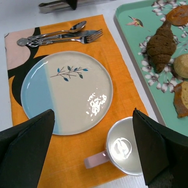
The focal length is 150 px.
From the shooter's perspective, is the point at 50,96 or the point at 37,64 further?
the point at 37,64

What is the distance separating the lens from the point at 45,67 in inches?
15.03

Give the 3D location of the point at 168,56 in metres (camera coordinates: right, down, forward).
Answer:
(0.180, -0.090, 0.363)

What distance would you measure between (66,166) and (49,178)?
3.8cm

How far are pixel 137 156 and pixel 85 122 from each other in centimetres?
12.5

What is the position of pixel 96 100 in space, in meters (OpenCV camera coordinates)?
(0.005, 0.014, 0.349)

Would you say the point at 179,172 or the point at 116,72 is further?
the point at 116,72

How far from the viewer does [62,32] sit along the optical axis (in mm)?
430

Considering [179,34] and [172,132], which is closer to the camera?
[172,132]

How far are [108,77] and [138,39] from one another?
15.7 cm

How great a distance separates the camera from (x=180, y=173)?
0.063 m

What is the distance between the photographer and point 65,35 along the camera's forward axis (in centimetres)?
42.7

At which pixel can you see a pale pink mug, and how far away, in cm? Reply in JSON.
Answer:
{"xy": [125, 150], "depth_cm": 30.4}

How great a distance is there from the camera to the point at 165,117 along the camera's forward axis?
1.125 feet

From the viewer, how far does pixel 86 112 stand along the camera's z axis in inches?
13.33

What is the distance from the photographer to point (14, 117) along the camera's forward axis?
336mm

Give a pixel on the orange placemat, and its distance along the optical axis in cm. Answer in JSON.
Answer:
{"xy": [121, 94], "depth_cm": 35.8}

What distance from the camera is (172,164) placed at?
2.68 inches

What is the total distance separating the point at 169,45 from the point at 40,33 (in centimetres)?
33.7
